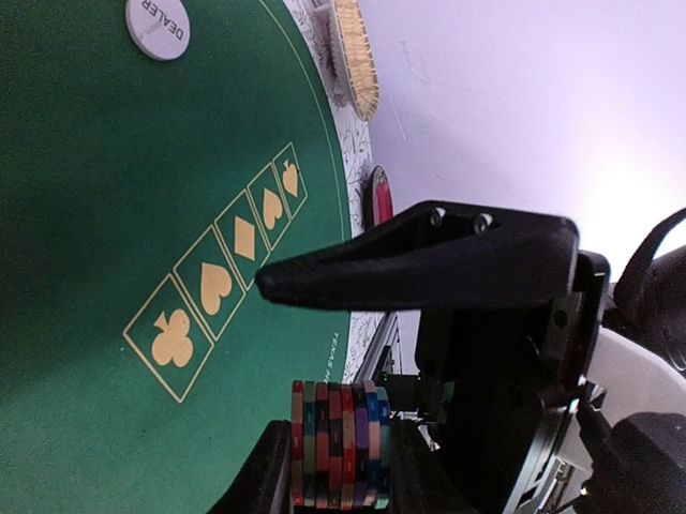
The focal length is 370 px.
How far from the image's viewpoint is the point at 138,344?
14.7cm

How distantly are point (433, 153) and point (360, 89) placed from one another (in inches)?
8.06

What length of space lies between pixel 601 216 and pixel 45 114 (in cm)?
76.6

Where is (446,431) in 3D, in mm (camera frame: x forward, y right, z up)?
(129, 42, -71)

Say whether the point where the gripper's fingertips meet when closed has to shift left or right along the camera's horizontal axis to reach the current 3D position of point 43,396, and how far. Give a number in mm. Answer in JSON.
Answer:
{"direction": "left", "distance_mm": 110}

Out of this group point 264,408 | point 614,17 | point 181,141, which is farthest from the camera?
point 614,17

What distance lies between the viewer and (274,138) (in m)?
0.282

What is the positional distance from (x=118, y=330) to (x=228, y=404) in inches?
3.83

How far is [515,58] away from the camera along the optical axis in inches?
21.17

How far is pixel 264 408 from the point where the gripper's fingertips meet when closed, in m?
0.175

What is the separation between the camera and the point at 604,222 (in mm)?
569

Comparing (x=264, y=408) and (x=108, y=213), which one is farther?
(x=264, y=408)

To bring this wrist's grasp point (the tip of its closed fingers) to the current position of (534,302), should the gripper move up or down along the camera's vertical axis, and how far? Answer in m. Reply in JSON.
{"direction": "up", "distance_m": 0.039}

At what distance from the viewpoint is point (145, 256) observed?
155 mm

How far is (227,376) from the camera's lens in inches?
8.29

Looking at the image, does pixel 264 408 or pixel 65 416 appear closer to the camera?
pixel 65 416

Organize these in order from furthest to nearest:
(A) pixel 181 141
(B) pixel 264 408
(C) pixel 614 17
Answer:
(C) pixel 614 17 > (B) pixel 264 408 > (A) pixel 181 141

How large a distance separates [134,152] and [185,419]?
0.456 ft

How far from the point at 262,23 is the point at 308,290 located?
0.275 meters

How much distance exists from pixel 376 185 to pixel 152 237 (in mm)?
428

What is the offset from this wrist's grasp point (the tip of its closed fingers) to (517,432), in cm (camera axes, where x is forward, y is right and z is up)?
(0.3, 5.6, -0.5)

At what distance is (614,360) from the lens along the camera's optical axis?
0.114m

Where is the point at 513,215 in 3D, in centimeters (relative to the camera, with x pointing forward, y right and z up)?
(9.2, 4.8, 1.0)

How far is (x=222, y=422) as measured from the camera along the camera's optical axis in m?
0.200

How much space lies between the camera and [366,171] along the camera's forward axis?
1.863ft

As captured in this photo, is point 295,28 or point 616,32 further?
point 616,32

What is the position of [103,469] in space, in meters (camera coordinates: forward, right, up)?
(0.115, -0.102, -0.094)
